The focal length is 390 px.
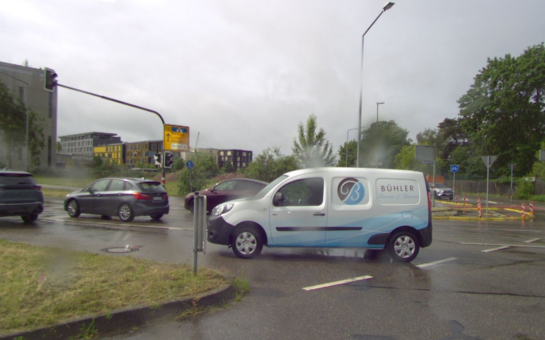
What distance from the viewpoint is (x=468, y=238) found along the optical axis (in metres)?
11.1

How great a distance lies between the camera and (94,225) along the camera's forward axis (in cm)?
1214

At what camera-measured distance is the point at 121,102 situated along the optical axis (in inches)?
812

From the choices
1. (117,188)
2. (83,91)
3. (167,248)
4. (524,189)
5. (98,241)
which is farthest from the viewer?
(524,189)

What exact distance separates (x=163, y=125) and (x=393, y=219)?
684 inches

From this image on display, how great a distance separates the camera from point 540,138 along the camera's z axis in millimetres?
54001

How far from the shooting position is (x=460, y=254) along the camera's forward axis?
8566 millimetres

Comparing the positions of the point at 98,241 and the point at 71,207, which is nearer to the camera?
the point at 98,241

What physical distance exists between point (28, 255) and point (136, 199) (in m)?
7.32

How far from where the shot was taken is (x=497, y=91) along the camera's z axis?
54339 millimetres

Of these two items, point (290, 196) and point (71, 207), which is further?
point (71, 207)

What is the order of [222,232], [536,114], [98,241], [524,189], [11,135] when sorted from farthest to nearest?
1. [536,114]
2. [524,189]
3. [11,135]
4. [98,241]
5. [222,232]

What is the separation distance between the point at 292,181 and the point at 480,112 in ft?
199

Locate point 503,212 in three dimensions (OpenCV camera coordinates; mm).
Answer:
(13513, 2402, 23247)

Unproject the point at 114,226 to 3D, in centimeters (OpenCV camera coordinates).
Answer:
(-492, 170, 1195)

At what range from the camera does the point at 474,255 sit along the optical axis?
8437 millimetres

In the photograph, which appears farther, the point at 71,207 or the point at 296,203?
the point at 71,207

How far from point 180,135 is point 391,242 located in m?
17.9

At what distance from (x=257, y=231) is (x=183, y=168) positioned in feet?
81.0

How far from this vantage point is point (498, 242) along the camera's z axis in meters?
10.4

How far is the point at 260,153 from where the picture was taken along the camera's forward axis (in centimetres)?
2982

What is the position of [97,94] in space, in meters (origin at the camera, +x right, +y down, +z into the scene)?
(-8.87, -3.65, 19.56)

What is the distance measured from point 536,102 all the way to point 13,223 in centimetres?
6067
